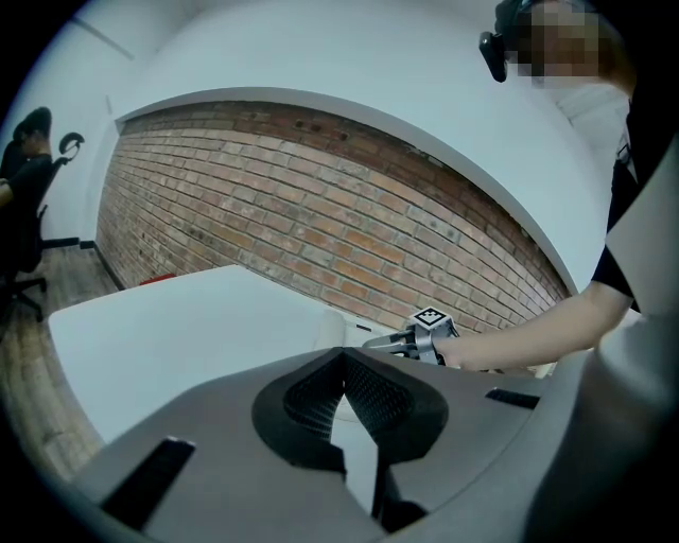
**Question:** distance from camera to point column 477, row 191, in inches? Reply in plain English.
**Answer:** The distance from the camera to point column 477, row 191 is 19.8 in.

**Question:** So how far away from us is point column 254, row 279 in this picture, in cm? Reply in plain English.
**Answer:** In camera coordinates, point column 254, row 279 has a depth of 53.0 cm.

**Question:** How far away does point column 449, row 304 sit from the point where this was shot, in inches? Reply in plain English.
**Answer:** The z-distance from the camera to point column 449, row 304 is 23.0 in.

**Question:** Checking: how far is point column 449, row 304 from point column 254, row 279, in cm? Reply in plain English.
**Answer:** A straight line from point column 449, row 304 to point column 254, row 279 would be 76.9 cm long.

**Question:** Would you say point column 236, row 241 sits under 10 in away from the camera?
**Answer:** no

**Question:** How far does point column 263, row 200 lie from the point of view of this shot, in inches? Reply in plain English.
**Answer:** Relative to the camera, point column 263, row 200 sits at a depth of 21.3 in.

